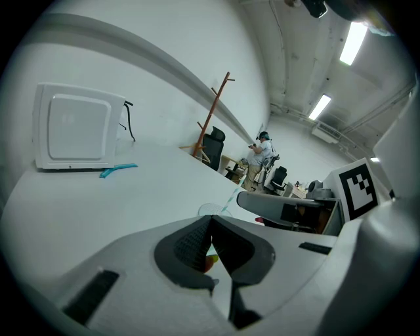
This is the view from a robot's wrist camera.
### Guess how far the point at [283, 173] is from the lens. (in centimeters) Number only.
337

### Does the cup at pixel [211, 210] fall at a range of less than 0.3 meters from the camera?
yes

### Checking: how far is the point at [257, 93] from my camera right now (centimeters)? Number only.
186

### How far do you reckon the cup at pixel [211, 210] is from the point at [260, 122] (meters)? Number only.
3.58

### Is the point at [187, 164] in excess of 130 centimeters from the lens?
no

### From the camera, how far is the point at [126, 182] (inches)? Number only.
11

